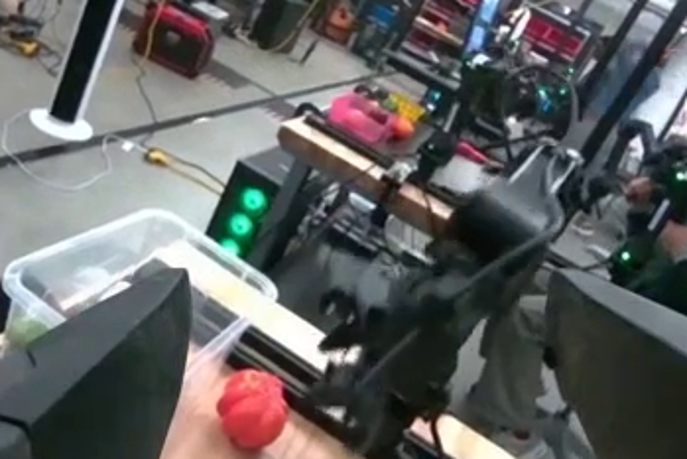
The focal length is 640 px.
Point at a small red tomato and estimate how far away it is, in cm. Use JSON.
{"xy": [256, 418], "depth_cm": 68.2}
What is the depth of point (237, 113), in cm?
445.1
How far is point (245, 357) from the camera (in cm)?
81.9
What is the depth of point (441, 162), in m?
1.920
